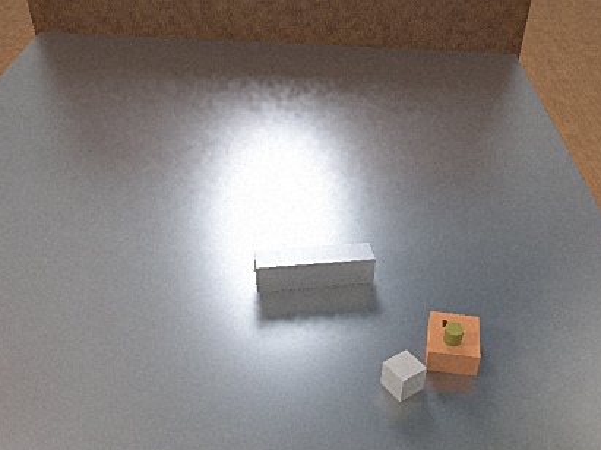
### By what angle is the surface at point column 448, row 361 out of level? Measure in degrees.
89

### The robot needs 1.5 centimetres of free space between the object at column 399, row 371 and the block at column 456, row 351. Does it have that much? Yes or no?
Yes.

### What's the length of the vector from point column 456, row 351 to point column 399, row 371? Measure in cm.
7.7

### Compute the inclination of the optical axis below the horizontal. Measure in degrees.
35

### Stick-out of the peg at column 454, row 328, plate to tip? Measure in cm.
1.9

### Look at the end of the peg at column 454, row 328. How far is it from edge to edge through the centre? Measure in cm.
2.2

